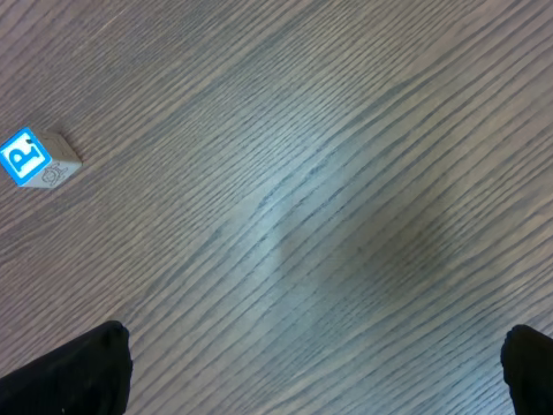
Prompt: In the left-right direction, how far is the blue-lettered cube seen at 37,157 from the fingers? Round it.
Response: Left by 19 cm

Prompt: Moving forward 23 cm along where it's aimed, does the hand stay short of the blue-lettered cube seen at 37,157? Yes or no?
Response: No

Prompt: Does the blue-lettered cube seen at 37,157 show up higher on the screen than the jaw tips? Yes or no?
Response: Yes

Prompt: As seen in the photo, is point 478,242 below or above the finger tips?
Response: Above

